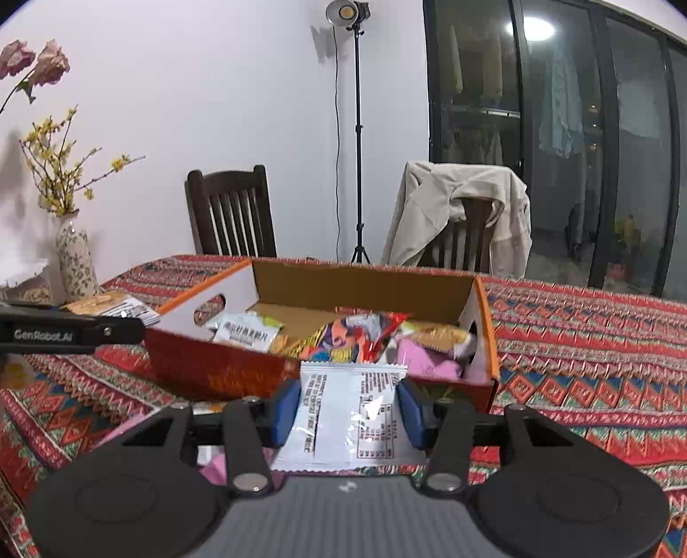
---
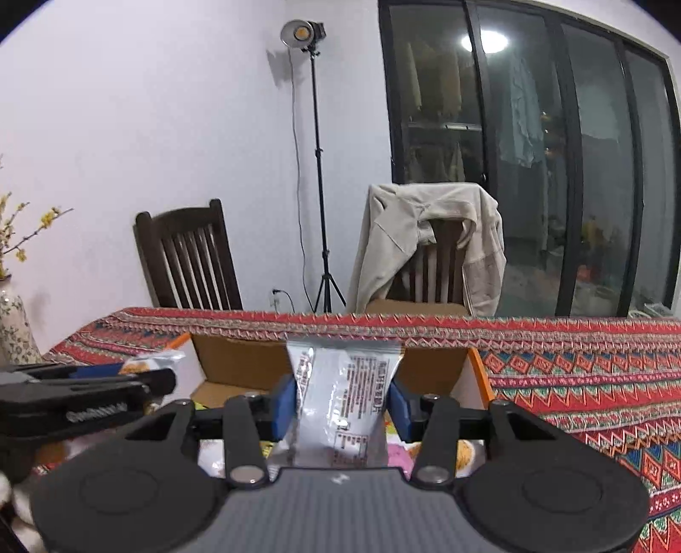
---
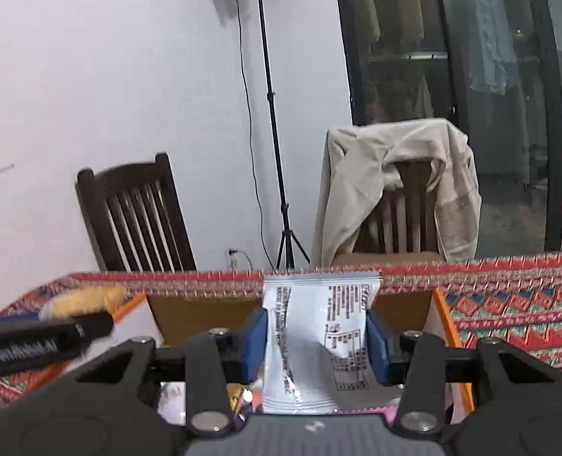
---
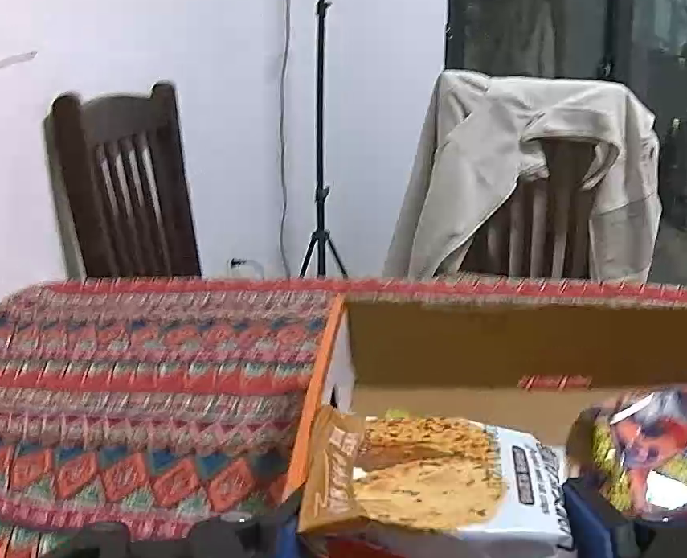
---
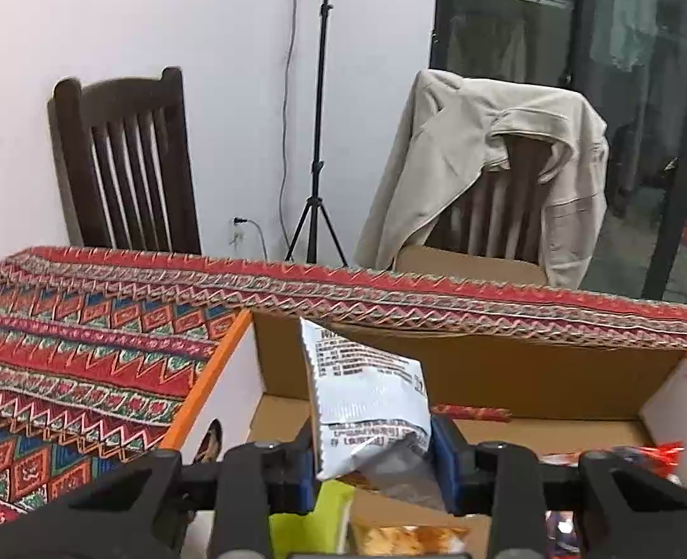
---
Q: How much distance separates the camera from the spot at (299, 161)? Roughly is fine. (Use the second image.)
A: 1521 millimetres
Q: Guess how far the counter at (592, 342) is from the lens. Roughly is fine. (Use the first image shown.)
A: 340 millimetres
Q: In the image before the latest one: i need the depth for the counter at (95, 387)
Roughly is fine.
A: 443 millimetres
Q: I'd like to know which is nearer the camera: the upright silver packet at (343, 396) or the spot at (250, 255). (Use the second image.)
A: The upright silver packet at (343, 396)
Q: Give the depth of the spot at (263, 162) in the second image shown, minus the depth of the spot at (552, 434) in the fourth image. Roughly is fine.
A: 948 millimetres
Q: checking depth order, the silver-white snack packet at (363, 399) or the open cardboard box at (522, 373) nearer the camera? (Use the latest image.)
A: The silver-white snack packet
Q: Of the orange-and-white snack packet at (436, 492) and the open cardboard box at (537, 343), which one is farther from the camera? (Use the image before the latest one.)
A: The open cardboard box
